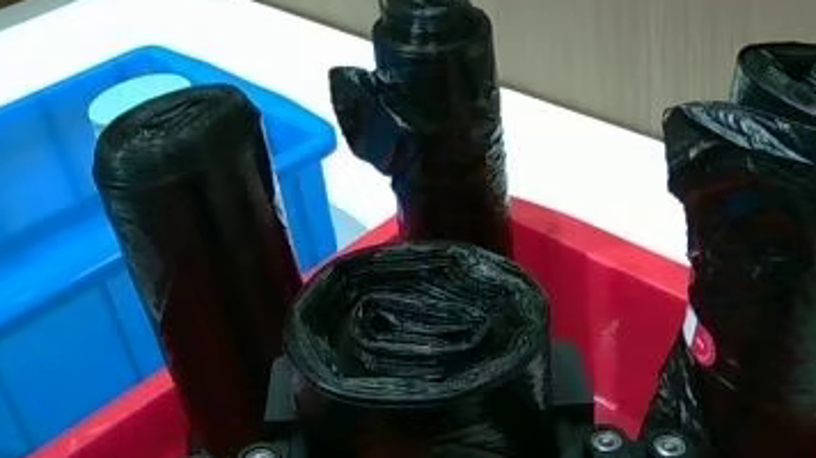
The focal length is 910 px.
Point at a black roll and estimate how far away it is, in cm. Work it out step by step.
Position in the image: (418, 340)
Opposite edges: (299, 414), (546, 402)
Size in pixels = sqrt((546 - 299)^2 + (414 - 402)^2) = 247 px
Actual size: about 3.9 cm
Distance from the camera = focal length * actual size / size in pixels = 910 * 3.9 / 247 = 14.4 cm
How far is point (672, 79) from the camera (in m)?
0.473
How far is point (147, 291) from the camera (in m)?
0.233
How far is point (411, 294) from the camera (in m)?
0.149
